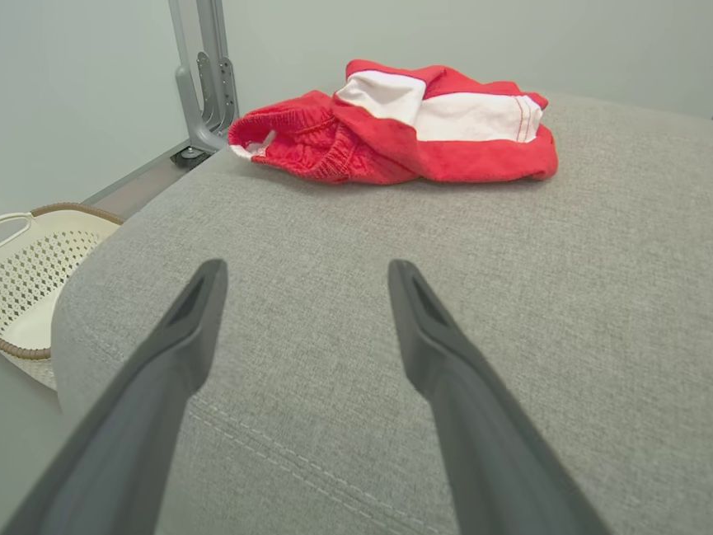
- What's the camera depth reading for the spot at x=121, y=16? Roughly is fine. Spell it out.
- Six hundred fifty-four millimetres.
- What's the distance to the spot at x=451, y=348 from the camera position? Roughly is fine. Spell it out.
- Eighty-one millimetres.
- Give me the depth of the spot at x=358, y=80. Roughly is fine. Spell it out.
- Two hundred seventy-six millimetres.
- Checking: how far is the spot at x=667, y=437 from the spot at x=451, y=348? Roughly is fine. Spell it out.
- One hundred sixty-six millimetres.
